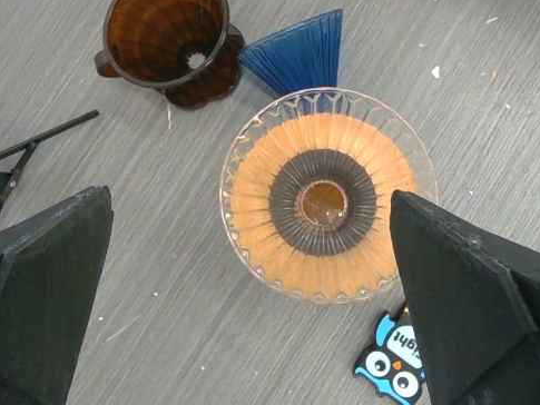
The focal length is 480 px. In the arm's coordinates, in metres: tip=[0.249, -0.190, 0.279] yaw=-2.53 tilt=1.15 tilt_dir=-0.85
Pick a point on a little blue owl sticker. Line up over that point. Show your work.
Little blue owl sticker: pixel (390, 359)
Spot straight below the gripper: (302, 230)
Error right in the image ≈ 0.047 m
Error up in the image ≈ -0.085 m
Image right, in the arm's axes = (cos(yaw), sin(yaw)) = (cos(-2.53), sin(-2.53)) = (-0.819, -0.574)
Image up, in the arm's axes = (-sin(yaw), cos(yaw)) = (0.574, -0.819)
Move = error right · image right + error up · image up = 0.047 · (-0.819, -0.574) + (-0.085) · (0.574, -0.819) = (-0.087, 0.043) m
Target = tip + move = (0.249, -0.190) + (-0.087, 0.043) = (0.162, -0.147) m
Distance to move = √((-0.087)² + 0.043²) = 0.097 m
Already lined up (within 0.02 m)? 0.097 ≥ 0.02, so no
